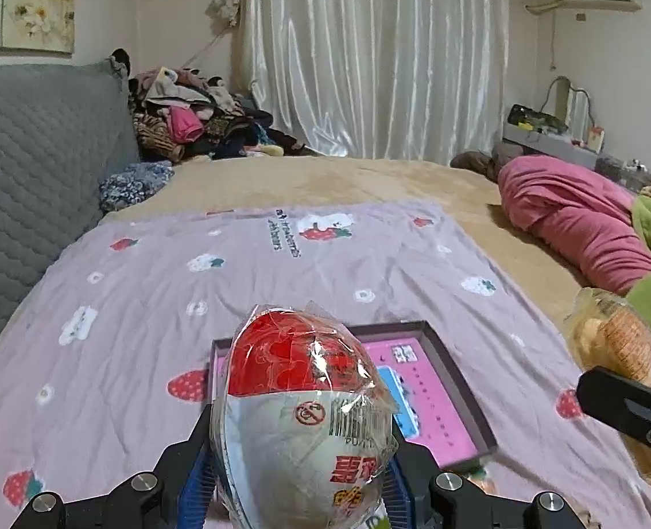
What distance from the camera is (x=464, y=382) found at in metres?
0.399

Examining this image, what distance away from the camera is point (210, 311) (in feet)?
1.748

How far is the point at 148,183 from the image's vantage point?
3.655ft

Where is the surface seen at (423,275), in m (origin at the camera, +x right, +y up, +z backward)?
(0.185, -0.018, -0.654)

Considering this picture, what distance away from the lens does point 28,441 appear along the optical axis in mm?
276

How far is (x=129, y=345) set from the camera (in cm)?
45.5

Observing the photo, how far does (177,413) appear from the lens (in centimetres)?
36.7

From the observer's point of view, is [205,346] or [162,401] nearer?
[162,401]

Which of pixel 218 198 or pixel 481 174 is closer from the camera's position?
pixel 218 198

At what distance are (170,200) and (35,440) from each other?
0.908 meters

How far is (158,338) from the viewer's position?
47.3cm

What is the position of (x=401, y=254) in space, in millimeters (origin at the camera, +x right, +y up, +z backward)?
(157, 23, -725)

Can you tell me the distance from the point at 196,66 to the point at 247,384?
8.938 ft

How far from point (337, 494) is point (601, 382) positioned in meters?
0.104

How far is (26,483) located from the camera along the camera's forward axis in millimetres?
227

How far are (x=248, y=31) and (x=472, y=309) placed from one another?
243.4 centimetres

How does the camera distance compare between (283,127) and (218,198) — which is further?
(283,127)

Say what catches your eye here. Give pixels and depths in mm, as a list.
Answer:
- egg-shaped snack pack [300,434]: 73 mm
- pink box [426,388]: 425 mm
- lilac bedspread [122,342]: 458 mm
